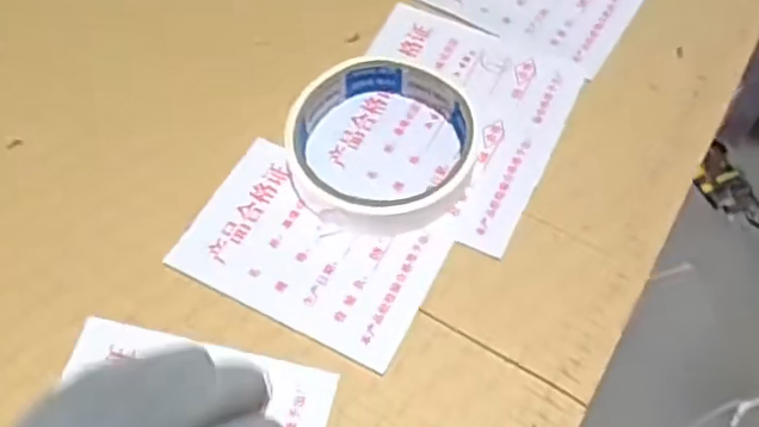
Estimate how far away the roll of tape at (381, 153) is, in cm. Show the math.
Endpoints: (283, 145), (481, 145)
True size ~ 9.1 cm
Size in pixels = 481 - 283 = 198 px
Focal length ~ 700 px
Depth = focal length * true size / size in pixels = 700 * 9.1 / 198 = 32.2 cm
